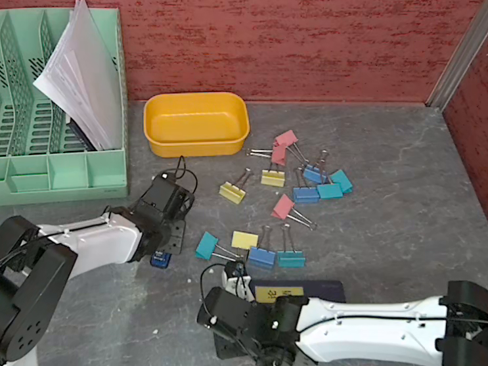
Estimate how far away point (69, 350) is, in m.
0.844
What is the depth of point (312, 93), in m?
1.258
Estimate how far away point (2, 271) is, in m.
0.548
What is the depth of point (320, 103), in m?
1.247
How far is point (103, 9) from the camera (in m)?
1.039
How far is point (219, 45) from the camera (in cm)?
112.5
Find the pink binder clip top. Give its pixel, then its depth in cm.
(288, 138), 113.8 cm
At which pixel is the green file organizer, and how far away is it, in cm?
(27, 148), 113.2 cm
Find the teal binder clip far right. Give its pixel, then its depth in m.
(341, 178), 1.059 m
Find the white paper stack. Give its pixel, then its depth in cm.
(81, 71), 95.2 cm
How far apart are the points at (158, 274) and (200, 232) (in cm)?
12.4
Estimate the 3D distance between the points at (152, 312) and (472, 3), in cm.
94.2
